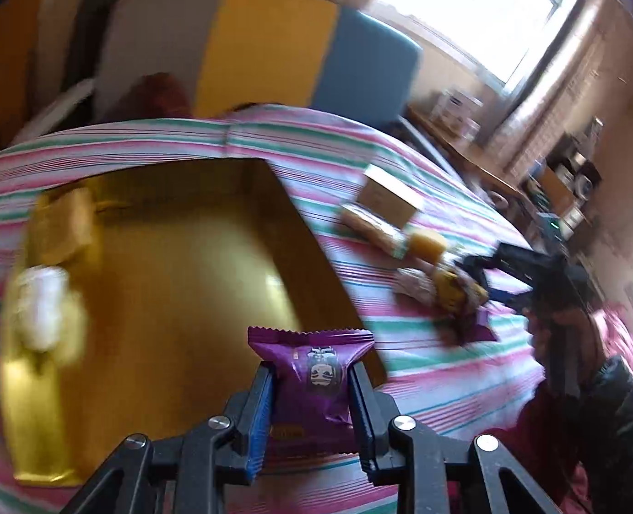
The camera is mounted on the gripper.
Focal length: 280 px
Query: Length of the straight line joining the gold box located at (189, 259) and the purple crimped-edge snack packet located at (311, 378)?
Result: 20.4 cm
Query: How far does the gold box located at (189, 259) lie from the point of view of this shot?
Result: 25.6 cm
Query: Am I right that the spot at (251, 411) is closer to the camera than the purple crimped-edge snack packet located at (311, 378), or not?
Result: yes
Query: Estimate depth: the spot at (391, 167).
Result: 52.0 cm
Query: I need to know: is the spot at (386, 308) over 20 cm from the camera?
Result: yes
